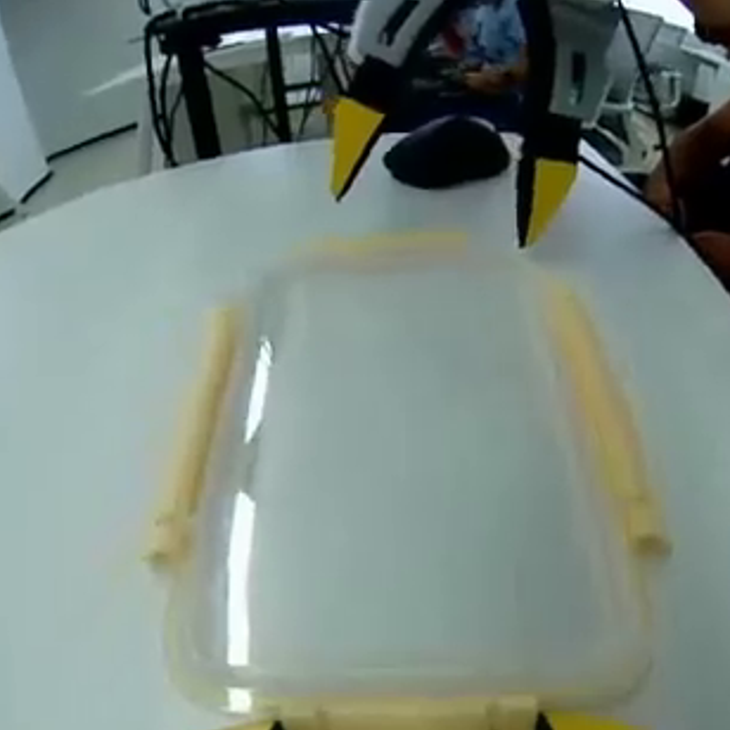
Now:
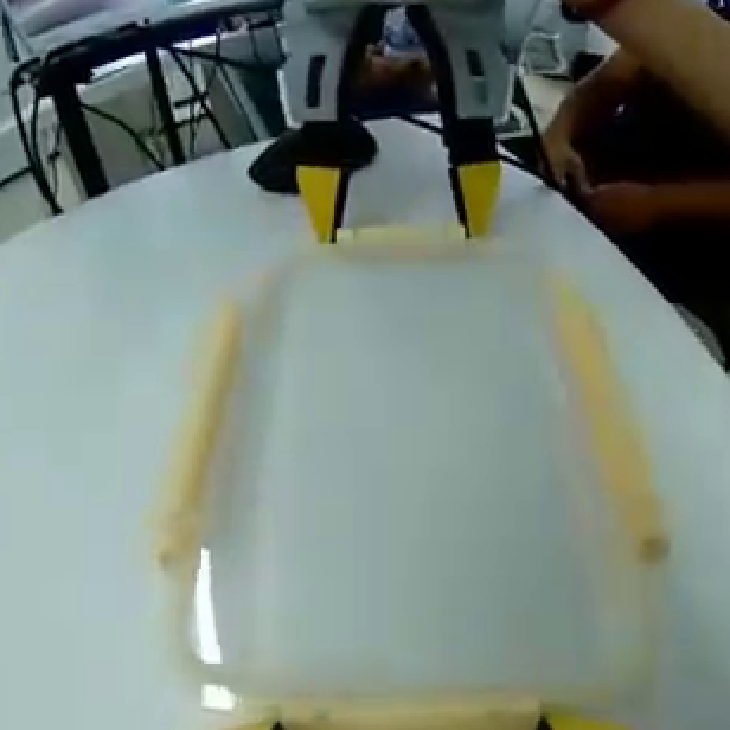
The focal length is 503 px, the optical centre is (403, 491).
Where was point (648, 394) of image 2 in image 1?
out of view
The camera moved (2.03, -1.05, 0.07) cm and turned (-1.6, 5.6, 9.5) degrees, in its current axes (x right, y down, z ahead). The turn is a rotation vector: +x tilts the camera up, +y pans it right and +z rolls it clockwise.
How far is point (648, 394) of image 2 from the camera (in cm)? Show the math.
In image 1: out of view, so can't triangulate
Depth by eye ≈ 17.4 cm
